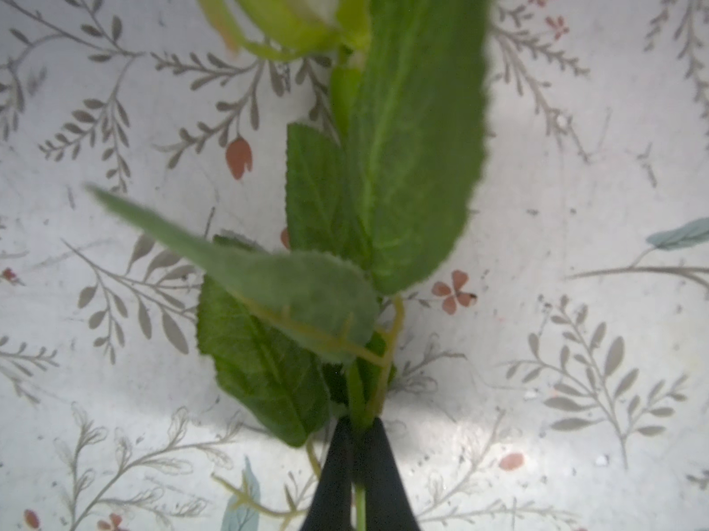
The spot at [106, 292] — depth (cm)?
Answer: Roughly 9.7 centimetres
does the spot at [439, 405] exceed 5.3 centimetres in distance from the camera
True or false?
Answer: True
Which sits in front relative to the camera, the spot at [679, 128] or the spot at [227, 441]?
Answer: The spot at [679, 128]
